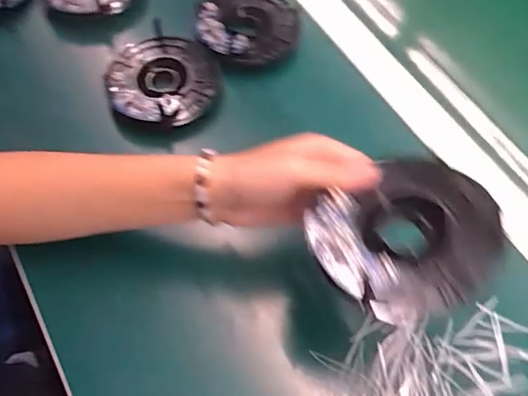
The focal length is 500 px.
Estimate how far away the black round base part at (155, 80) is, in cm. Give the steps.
Opposite edges: (116, 52), (208, 109)
Real size ≈ 9.8 cm
Apparent size = √((208 − 116)² + (109 − 52)²) = 108 px
Distance = focal length × real size / apparent size = 500 × 9.8 / 108 = 45.4 cm
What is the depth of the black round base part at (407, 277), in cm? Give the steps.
Opposite edges: (304, 237), (504, 237)
Real size ≈ 10.9 cm
Apparent size = 504 − 304 = 200 px
Distance = focal length × real size / apparent size = 500 × 10.9 / 200 = 27.2 cm
